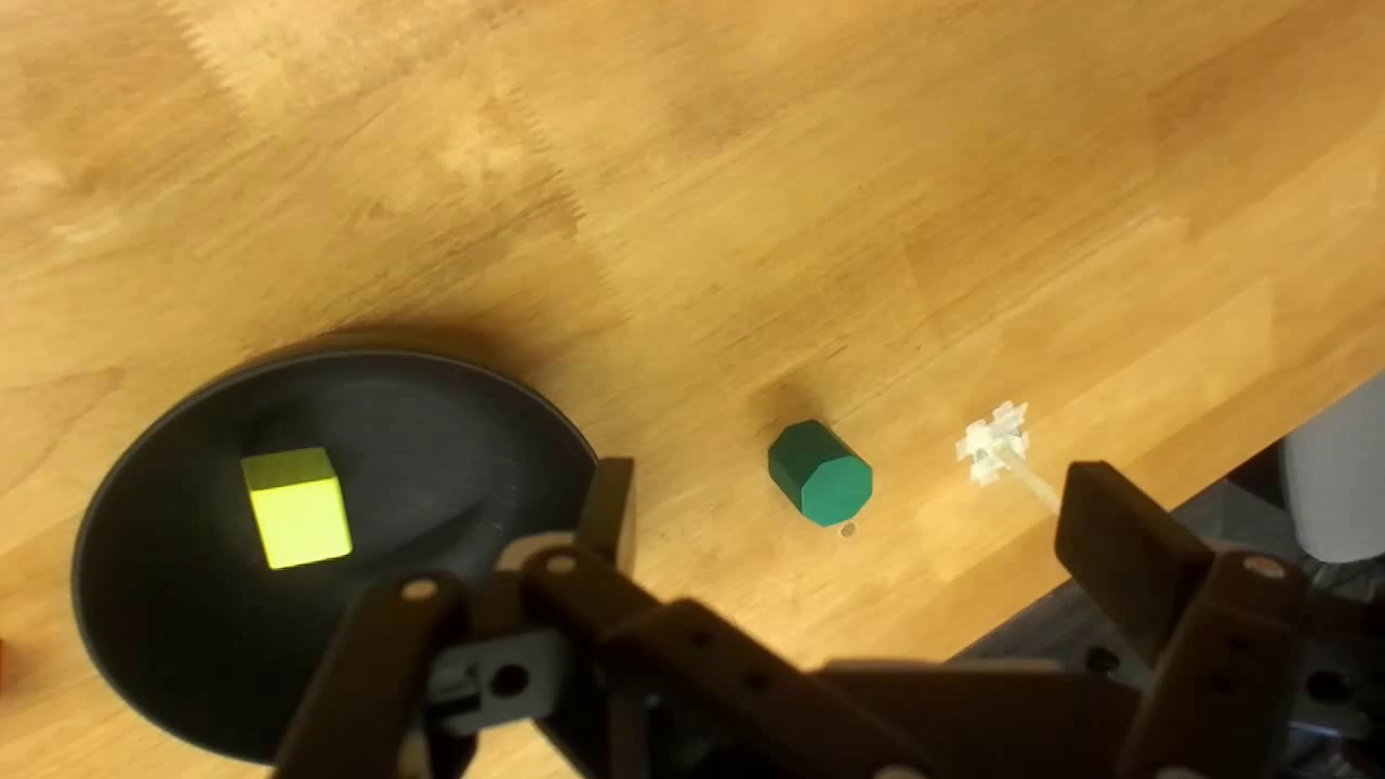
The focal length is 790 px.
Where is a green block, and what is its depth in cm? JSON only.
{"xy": [823, 477], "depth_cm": 36.6}
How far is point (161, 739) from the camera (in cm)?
34.3
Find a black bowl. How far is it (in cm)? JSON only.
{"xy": [422, 434], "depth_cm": 32.4}
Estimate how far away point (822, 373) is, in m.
0.39
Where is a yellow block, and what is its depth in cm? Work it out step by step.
Pixel: (303, 514)
Edge pixels: (286, 452), (309, 564)
Size in pixels = √((309 − 286)² + (564 − 452)²) = 114 px
Physical size ≈ 4.3 cm
Distance = focal length × physical size / size in pixels = 790 × 4.3 / 114 = 29.8 cm
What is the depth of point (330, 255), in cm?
28.6
